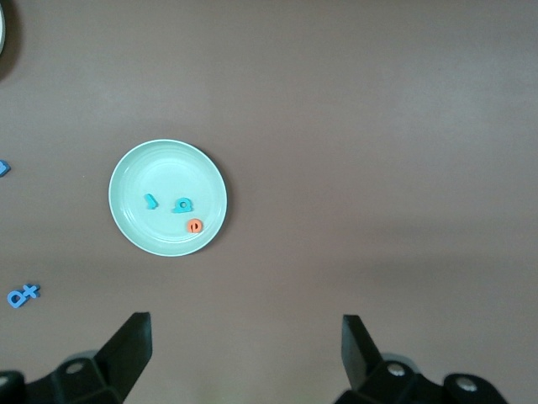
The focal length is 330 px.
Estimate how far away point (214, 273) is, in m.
0.591
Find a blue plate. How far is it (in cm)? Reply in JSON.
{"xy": [166, 170], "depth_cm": 55.6}
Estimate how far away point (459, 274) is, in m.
0.586
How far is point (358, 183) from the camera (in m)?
0.561
